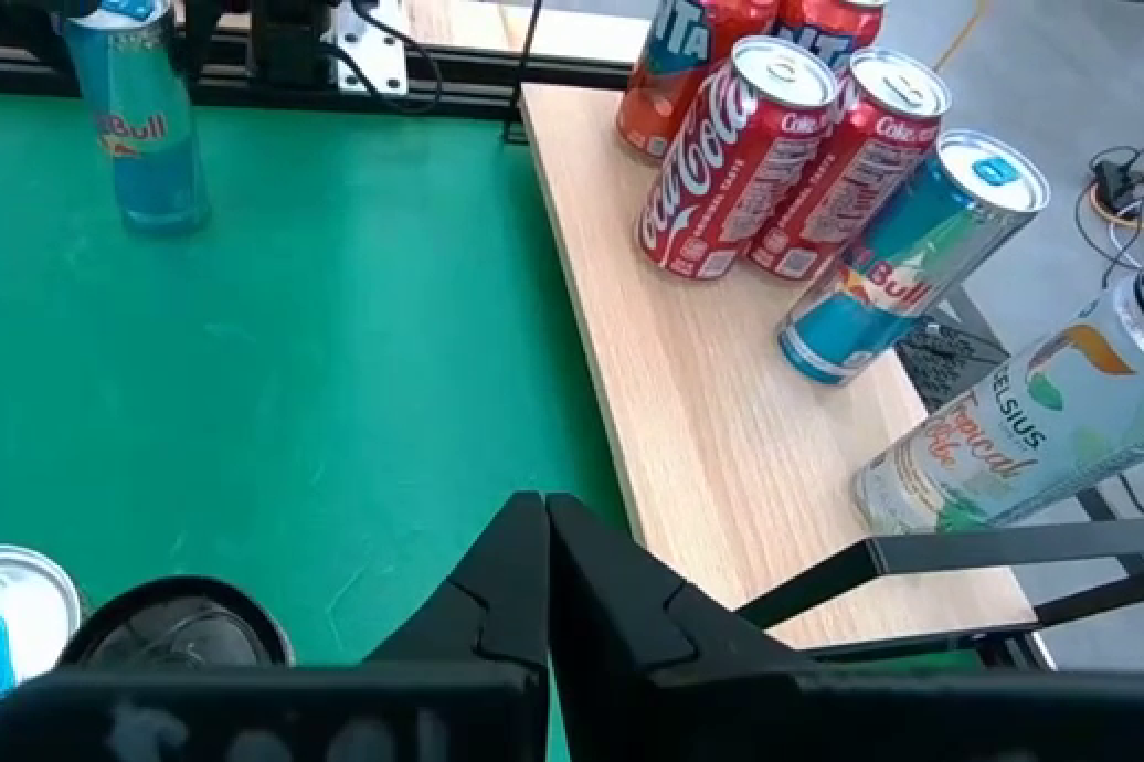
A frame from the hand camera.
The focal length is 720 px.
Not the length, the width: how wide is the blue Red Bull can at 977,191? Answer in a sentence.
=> The blue Red Bull can at 977,191 has a width of 4.8 cm.
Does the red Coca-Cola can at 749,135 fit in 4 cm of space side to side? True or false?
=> False
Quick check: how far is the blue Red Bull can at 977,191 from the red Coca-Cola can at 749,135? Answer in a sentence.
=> The direct distance between the blue Red Bull can at 977,191 and the red Coca-Cola can at 749,135 works out to 10.0 cm.
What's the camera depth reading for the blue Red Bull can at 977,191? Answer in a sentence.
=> The picture puts the blue Red Bull can at 977,191 at a depth of 30.6 cm.
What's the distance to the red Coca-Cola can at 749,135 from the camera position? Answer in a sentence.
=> The red Coca-Cola can at 749,135 is at a depth of 34.5 cm.
